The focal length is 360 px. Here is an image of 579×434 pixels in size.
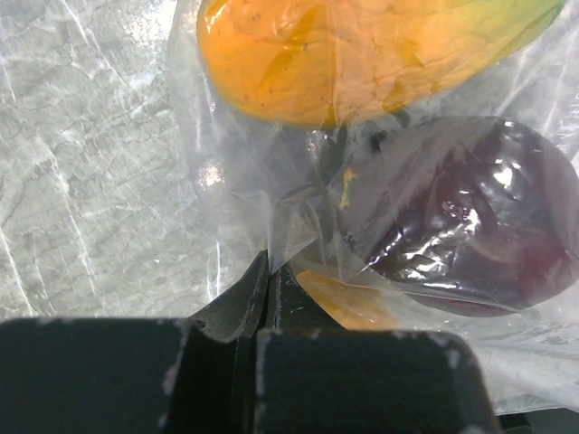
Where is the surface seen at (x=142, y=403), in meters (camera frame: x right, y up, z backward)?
(-0.012, -0.016, -0.029)

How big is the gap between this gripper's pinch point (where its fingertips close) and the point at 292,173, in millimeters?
43

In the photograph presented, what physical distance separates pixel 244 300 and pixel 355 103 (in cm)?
8.5

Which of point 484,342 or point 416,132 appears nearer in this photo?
point 416,132

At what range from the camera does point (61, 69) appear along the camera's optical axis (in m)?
0.141

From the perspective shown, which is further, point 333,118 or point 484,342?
point 484,342

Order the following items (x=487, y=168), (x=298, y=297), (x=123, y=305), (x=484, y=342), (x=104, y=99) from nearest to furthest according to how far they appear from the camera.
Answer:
1. (x=298, y=297)
2. (x=487, y=168)
3. (x=104, y=99)
4. (x=123, y=305)
5. (x=484, y=342)

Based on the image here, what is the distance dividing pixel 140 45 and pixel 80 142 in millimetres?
51

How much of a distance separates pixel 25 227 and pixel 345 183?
157 mm

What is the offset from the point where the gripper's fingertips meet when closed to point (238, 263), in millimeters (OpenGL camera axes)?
(-21, -6, -41)

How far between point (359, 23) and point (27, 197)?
6.49 inches

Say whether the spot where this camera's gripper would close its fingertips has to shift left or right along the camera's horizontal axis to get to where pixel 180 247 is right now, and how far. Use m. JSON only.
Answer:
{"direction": "left", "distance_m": 0.050}

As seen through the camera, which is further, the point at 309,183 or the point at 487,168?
the point at 309,183

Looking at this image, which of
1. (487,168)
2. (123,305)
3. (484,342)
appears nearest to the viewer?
(487,168)

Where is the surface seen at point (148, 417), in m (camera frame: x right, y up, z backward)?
(-0.012, -0.017, -0.029)

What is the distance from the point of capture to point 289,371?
3.1 cm

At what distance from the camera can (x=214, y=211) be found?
0.175m

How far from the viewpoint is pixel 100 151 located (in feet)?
0.517

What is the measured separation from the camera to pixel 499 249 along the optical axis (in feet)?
0.421

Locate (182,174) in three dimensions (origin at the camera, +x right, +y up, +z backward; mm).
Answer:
(-49, 21, -165)

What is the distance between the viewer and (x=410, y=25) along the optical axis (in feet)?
0.383

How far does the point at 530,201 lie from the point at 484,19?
6.5 cm

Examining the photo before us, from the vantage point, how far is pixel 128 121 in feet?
0.500

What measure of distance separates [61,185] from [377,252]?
0.479 feet

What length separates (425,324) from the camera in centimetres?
20.3

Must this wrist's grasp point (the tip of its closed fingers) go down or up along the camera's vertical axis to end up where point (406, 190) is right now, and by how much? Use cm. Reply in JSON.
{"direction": "up", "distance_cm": 2.9}

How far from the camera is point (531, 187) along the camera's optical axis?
4.96 inches
